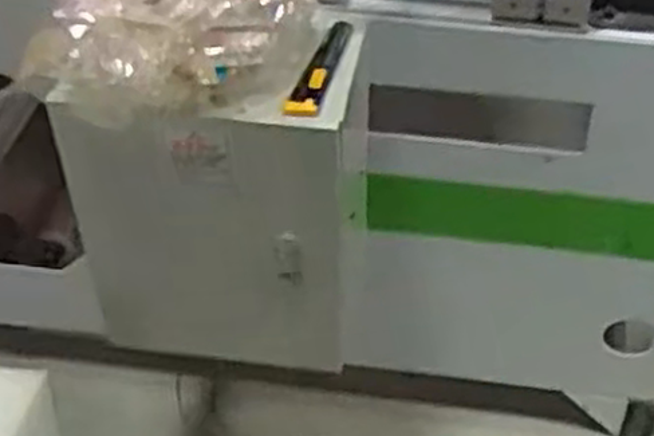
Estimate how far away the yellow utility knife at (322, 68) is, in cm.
108.3
